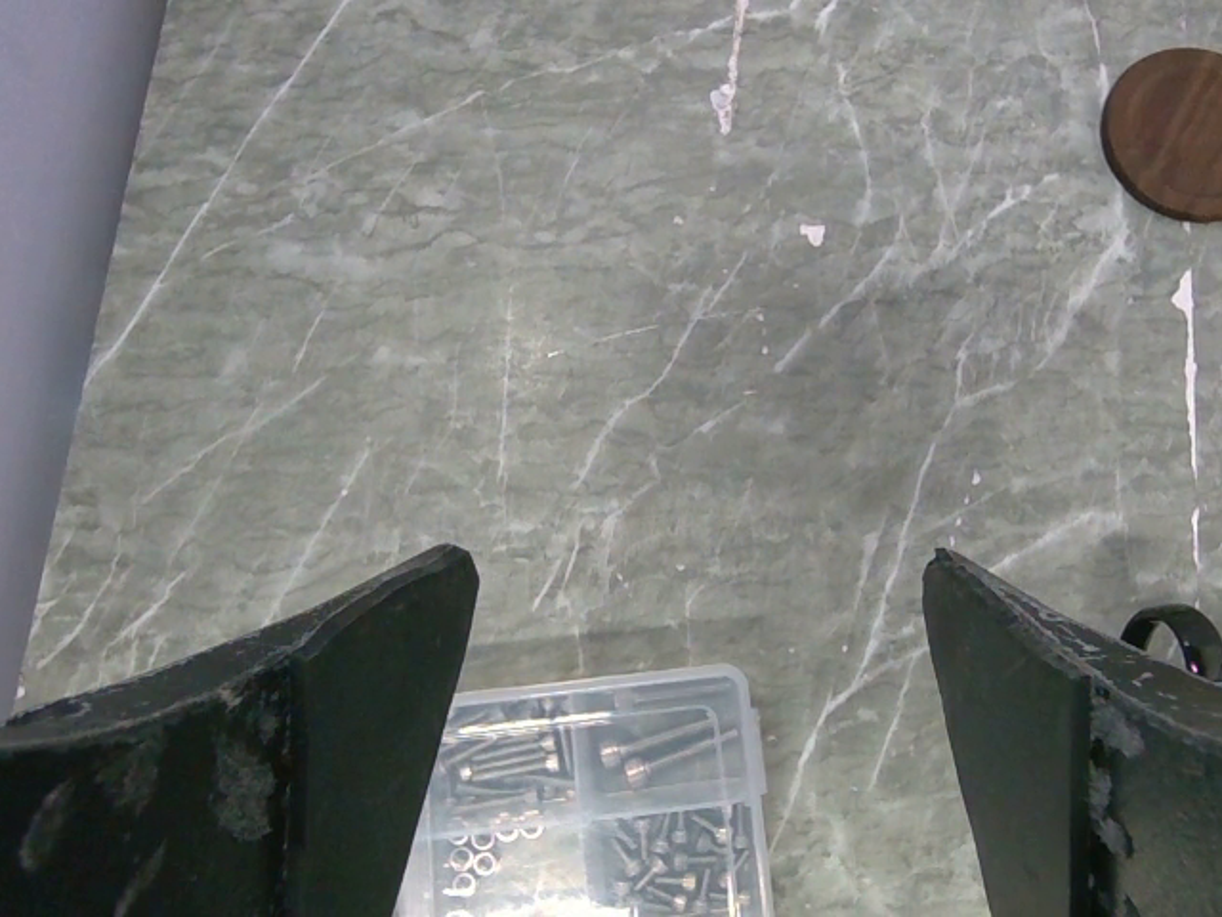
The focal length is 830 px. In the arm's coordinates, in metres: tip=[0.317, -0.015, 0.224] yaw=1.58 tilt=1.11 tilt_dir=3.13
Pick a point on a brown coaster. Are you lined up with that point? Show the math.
Brown coaster: at (1192, 125)
Spot straight below the gripper: (692, 610)
Offset right in the image ≈ 0.237 m
Offset up in the image ≈ 0.234 m
Image right, in the arm's axes = (cos(yaw), sin(yaw)) = (cos(1.58), sin(1.58)) = (-0.009, 1.000)
Image up, in the arm's axes = (-sin(yaw), cos(yaw)) = (-1.000, -0.009)
Move = offset right × image right + offset up × image up = 0.237 × (-0.009, 1.000) + 0.234 × (-1.000, -0.009) = (-0.236, 0.235) m
New position = tip + move = (0.317, -0.015) + (-0.236, 0.235) = (0.081, 0.220) m
Length of the move = √((-0.236)² + 0.235²) = 0.333 m
Lined up (within 0.02 m)? 0.333 ≥ 0.02, so no
